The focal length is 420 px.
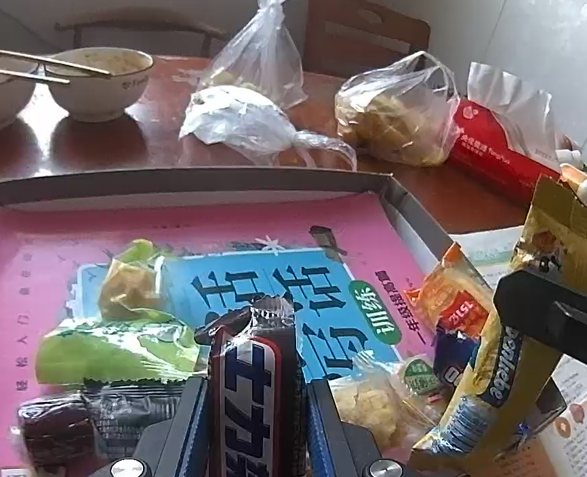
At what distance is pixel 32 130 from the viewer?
0.34 meters

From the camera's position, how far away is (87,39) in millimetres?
996

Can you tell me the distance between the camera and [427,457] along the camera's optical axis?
5.51 inches

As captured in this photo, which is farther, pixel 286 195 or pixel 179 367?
pixel 286 195

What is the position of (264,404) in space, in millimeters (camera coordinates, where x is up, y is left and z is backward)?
(-44, 8, -105)

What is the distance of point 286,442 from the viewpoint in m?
0.10

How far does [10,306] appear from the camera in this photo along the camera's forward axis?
0.18 metres

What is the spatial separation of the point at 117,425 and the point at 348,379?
0.303ft

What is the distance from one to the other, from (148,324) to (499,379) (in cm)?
14.0

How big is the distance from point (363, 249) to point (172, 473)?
23.8 cm

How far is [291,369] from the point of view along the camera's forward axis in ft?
0.36

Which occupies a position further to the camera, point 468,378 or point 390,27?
point 390,27

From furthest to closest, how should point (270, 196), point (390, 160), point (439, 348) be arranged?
point (390, 160) > point (270, 196) > point (439, 348)

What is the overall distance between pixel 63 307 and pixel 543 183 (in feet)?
0.71

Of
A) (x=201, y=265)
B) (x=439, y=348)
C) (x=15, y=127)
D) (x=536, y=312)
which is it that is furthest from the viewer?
(x=15, y=127)

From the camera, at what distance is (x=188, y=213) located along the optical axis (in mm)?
274

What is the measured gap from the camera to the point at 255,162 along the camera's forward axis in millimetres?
373

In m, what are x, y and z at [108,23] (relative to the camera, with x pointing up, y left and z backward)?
(0.624, 0.502, -0.990)

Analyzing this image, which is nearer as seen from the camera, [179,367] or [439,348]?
[179,367]

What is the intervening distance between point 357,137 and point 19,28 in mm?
1060

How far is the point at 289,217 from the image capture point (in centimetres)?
29.9

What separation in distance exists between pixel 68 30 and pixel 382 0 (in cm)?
102.8

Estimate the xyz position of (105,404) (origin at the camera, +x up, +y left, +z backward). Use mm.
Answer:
(-55, 63, -123)
